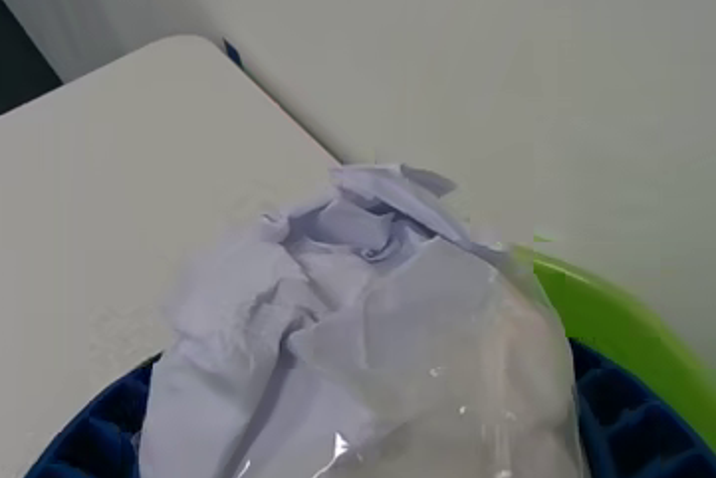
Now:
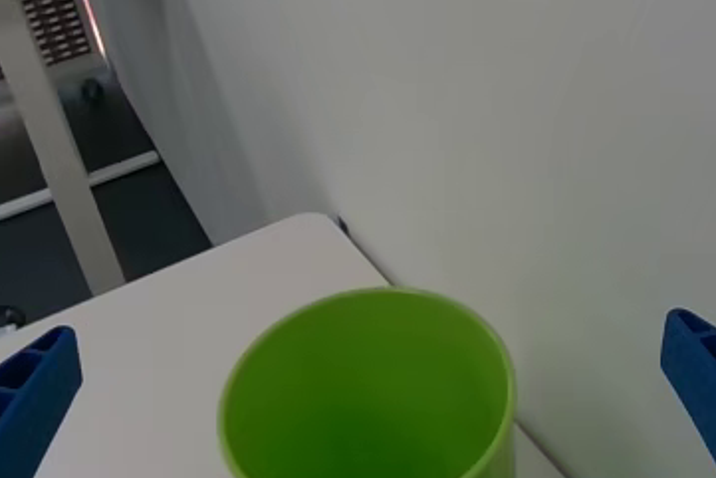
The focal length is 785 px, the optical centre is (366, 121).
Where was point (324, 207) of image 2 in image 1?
[204, 28]
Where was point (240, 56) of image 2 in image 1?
out of view
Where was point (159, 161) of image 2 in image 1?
out of view
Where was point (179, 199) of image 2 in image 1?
out of view
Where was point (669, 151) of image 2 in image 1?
out of view
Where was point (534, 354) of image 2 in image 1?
[587, 266]
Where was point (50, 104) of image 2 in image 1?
out of view
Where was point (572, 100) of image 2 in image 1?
out of view
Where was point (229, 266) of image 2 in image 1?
[70, 123]
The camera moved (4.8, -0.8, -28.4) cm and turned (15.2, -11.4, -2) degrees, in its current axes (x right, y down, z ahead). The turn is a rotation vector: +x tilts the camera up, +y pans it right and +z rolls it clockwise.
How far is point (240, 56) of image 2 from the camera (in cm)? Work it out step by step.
Same point in image 1: out of view, so can't triangulate
Estimated depth ~ 115.7 cm
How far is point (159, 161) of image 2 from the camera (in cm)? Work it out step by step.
Same point in image 1: out of view, so can't triangulate
Estimated depth ~ 297.9 cm
